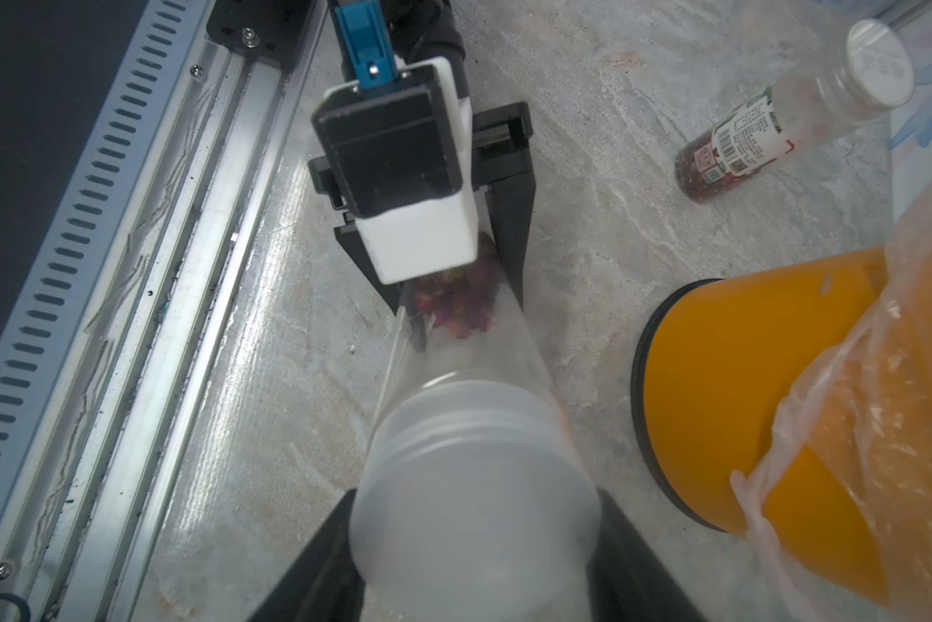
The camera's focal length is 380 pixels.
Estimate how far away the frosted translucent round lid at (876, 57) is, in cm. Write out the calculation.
Real span ≈ 6.3 cm
Endpoints: (856, 22), (904, 103)
Apparent span = √((904 − 856)² + (103 − 22)²) = 94 px
Distance from the camera = focal length × real span ÷ apparent span = 380 × 6.3 ÷ 94 = 25.5 cm
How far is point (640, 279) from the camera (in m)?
0.394
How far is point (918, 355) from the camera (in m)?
0.159
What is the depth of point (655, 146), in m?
0.422
